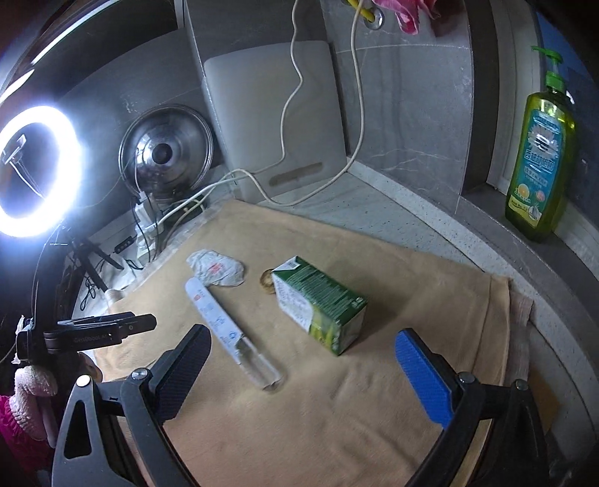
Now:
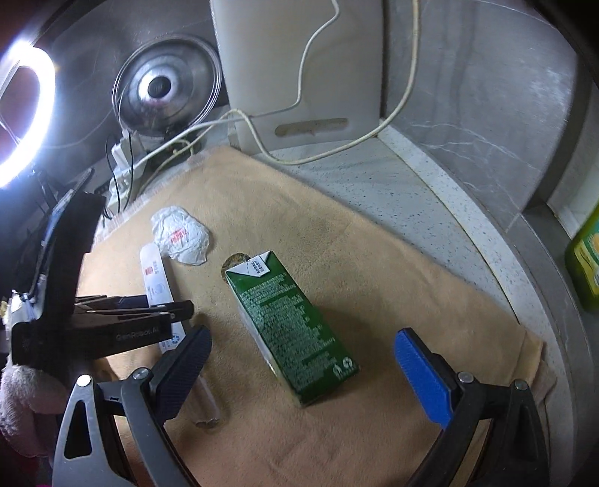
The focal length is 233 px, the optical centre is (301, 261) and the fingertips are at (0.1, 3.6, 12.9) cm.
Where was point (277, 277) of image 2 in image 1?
[305, 267]
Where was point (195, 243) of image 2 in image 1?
[232, 271]
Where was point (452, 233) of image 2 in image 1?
[417, 227]
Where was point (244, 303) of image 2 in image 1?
[289, 284]
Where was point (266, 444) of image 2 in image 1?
[321, 387]
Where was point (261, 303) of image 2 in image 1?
[301, 281]
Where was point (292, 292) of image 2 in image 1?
[317, 272]
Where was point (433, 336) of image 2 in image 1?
[416, 293]
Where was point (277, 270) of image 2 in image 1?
[305, 263]
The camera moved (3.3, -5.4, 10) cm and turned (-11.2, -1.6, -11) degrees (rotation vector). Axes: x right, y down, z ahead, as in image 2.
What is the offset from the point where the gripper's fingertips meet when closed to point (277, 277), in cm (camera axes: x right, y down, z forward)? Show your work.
In image 1: (305, 267)
Lens distortion: small
With the camera's turn undone = (305, 267) rotated by (11.2, 1.6, 11) degrees = (315, 223)
Shift in y = 223 − 277 = -54 px
Pixels from centre = 223 − 261 = -38 px
Depth = (focal length × move down − pixels from centre × move ahead) ÷ shift = (233 × (-5.4) − (-38) × 10) ÷ (-54) = (-1258.2 − (-380)) ÷ (-54) = -878.2 ÷ (-54) = 16.3 cm
Right of the camera = (x − centre x) × depth ÷ focal length = (277 − 301) × 16.3 ÷ 233 = -1.7 cm
Down from the camera = (y − centre y) × depth ÷ focal length = (277 − 261) × 16.3 ÷ 233 = 1.1 cm
From the fingertips = (right, down, depth) − fingertips = (-1.7, 1.1, 16.3) − (0.1, 3.6, 12.9) = (-1.8, -2.5, 3.4) cm
Would the fingertips close on that exact spot? no
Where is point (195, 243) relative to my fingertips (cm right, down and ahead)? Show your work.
In image 1: (232, 271)
Lens distortion: too large to triangulate
Estimated depth ≈ 26.1 cm
Right of the camera ≈ -12.9 cm
Down from the camera ≈ -2.2 cm
From the fingertips = (right, down, depth) − fingertips = (-12.9, -2.2, 26.1) − (0.1, 3.6, 12.9) = (-13.0, -5.8, 13.2) cm
Would the fingertips close on that exact spot? no
